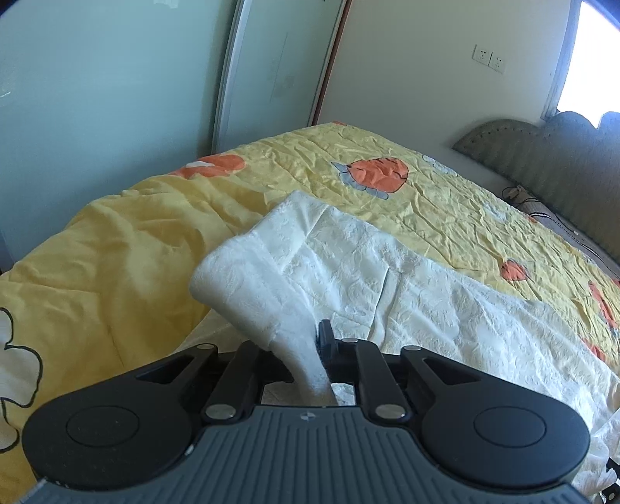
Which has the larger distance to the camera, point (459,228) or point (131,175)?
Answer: point (131,175)
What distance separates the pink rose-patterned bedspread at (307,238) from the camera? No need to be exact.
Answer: I can't see the pink rose-patterned bedspread here.
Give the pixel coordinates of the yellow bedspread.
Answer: (116,252)
